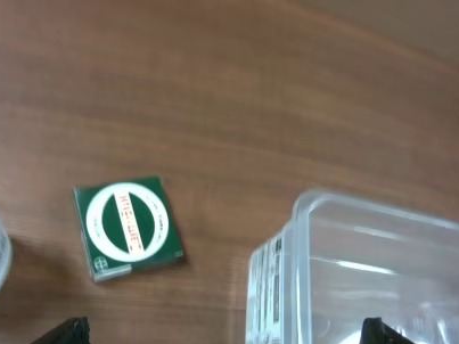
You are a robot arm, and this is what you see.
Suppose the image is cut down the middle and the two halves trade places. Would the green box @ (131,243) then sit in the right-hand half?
Yes.

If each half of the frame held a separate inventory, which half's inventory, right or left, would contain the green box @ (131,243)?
Left.

